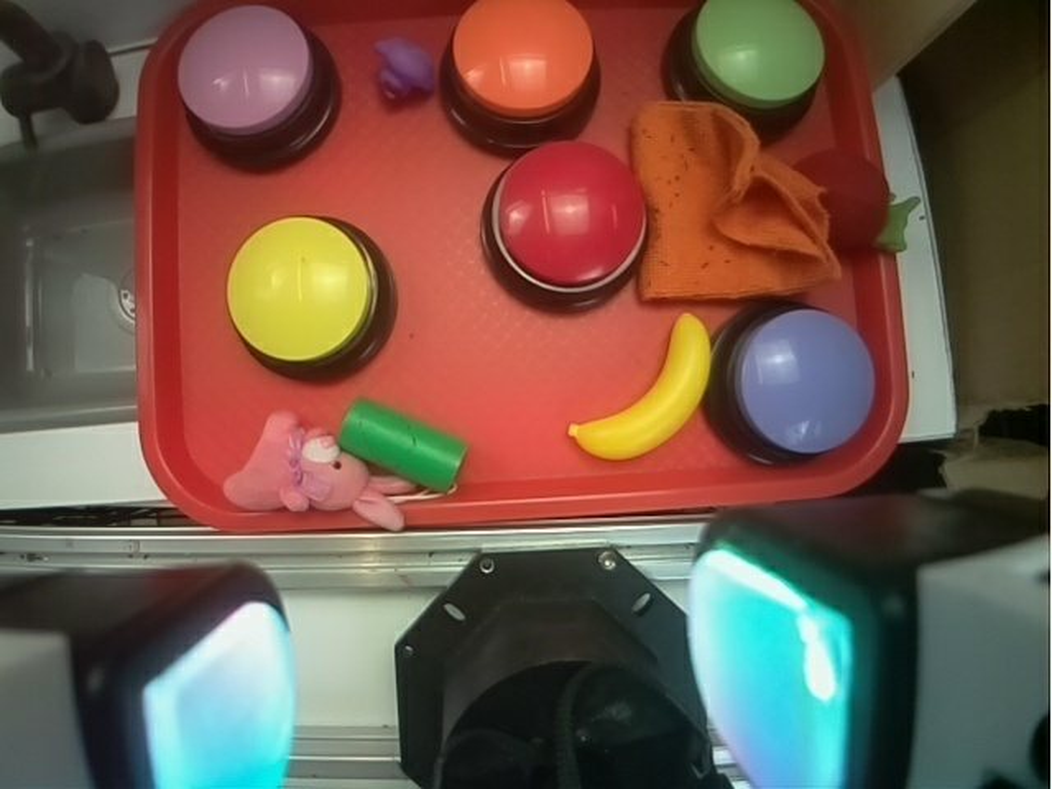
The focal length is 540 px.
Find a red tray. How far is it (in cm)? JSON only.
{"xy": [495, 387], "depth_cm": 28.3}
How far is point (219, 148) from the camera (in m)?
0.276
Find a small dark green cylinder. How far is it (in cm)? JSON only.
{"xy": [403, 441], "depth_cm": 25.5}
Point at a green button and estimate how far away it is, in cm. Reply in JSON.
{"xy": [756, 50], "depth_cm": 26.2}
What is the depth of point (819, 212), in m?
0.249
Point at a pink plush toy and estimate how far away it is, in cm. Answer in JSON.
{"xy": [298, 470], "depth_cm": 25.8}
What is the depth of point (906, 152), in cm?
30.0
